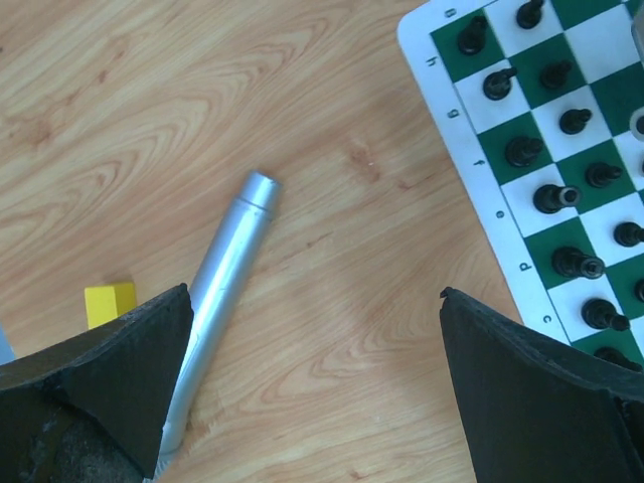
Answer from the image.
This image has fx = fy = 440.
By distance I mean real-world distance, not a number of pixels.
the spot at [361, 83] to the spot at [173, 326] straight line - 23 centimetres
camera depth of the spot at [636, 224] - 27 centimetres
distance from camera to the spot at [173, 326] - 13 centimetres
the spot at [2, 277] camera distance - 35 centimetres
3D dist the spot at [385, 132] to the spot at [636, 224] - 17 centimetres
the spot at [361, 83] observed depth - 30 centimetres
